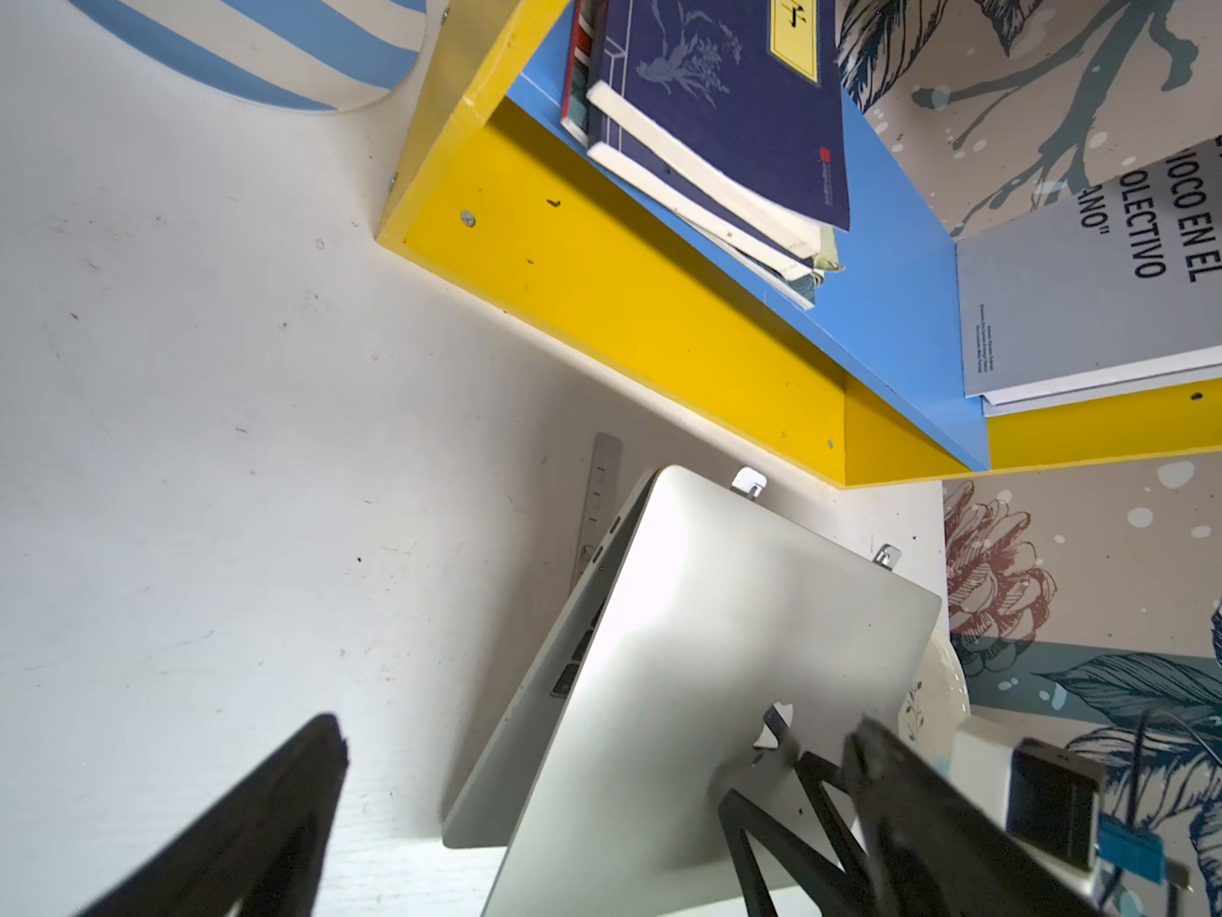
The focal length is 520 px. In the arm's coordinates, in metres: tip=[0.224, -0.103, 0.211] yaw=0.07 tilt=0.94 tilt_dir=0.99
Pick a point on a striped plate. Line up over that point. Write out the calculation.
Striped plate: at (312, 55)
Where the gripper would land: (332, 637)
Error right in the picture ≈ -0.042 m
Error up in the picture ≈ 0.286 m
Picture right, in the arm's axes = (cos(yaw), sin(yaw)) = (cos(0.07), sin(0.07)) = (0.998, 0.070)
Picture up, in the arm's axes = (-sin(yaw), cos(yaw)) = (-0.070, 0.998)
Move = error right × picture right + error up × picture up = -0.042 × (0.998, 0.070) + 0.286 × (-0.070, 0.998) = (-0.062, 0.282) m
Target = tip + move = (0.224, -0.103) + (-0.062, 0.282) = (0.162, 0.179) m
Length of the move = √((-0.062)² + 0.282²) = 0.289 m
Lined up before the move (within 0.02 m)? 0.289 ≥ 0.02, so no
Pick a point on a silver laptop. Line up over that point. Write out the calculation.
Silver laptop: at (725, 616)
Where the gripper would land: (332, 637)
Error right in the picture ≈ 0.151 m
Error up in the picture ≈ 0.008 m
Picture right, in the arm's axes = (cos(yaw), sin(yaw)) = (cos(0.07), sin(0.07)) = (0.998, 0.070)
Picture up, in the arm's axes = (-sin(yaw), cos(yaw)) = (-0.070, 0.998)
Move = error right × picture right + error up × picture up = 0.151 × (0.998, 0.070) + 0.008 × (-0.070, 0.998) = (0.150, 0.019) m
Target = tip + move = (0.224, -0.103) + (0.150, 0.019) = (0.374, -0.084) m
Length of the move = √(0.150² + 0.019²) = 0.151 m
Lined up before the move (within 0.02 m)? 0.151 ≥ 0.02, so no
